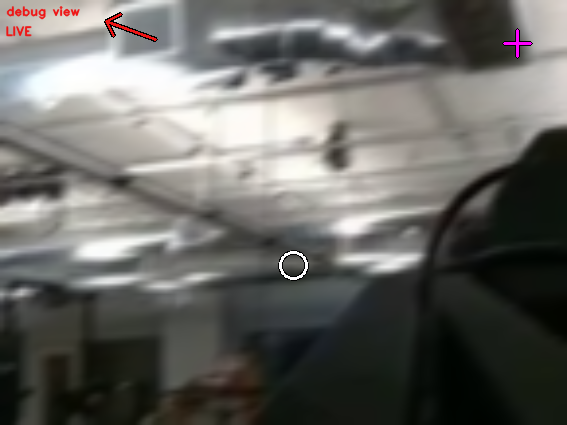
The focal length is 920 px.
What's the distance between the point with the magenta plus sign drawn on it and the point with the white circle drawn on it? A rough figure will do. 2.2 meters
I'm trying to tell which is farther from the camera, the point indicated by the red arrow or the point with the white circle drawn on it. The point with the white circle drawn on it
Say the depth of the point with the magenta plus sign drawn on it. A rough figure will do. 3.5 meters
